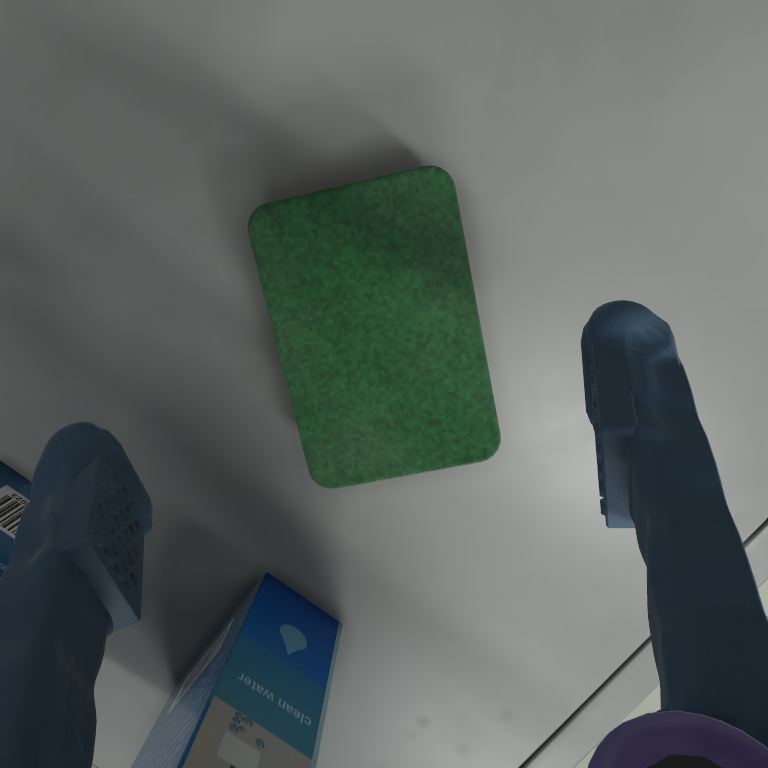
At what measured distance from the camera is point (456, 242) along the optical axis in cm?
18.2

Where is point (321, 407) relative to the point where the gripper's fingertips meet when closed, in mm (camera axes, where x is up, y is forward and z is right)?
(0, 60, -13)

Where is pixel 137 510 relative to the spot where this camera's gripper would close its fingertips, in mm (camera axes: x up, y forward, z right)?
(-21, -4, -47)

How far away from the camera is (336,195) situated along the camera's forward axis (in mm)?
181

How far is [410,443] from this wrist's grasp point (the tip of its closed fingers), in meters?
0.06

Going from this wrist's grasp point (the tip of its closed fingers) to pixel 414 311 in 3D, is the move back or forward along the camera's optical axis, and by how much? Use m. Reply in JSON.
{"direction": "forward", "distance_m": 0.052}

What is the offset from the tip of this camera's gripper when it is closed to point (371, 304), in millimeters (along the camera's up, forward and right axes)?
(32, 52, 3)

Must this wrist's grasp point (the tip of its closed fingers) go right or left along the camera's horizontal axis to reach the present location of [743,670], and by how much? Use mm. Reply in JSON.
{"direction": "right", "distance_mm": 42}

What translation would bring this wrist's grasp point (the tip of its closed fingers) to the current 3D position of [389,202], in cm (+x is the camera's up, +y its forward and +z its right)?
(6.2, 4.5, 0.9)

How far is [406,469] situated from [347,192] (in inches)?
3.52

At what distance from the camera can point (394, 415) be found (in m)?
0.20

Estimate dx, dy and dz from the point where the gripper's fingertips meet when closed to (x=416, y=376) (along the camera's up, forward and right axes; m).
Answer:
(0.010, 0.056, 0.017)

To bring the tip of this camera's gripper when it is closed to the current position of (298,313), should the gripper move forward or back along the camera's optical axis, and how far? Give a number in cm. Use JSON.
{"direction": "forward", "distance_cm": 5.3}

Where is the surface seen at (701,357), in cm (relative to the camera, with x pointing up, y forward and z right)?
(1.0, 21.8, 11.5)

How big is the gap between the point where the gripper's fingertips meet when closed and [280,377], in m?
0.10

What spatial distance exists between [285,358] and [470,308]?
6.0 centimetres

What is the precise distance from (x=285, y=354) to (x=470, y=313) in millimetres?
60

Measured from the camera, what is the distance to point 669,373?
0.344 ft

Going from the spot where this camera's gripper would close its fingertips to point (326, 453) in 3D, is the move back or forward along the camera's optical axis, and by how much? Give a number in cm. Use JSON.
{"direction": "forward", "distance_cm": 6.3}

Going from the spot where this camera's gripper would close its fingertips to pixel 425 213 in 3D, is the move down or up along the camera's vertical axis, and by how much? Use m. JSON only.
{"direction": "up", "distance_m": 0.058}
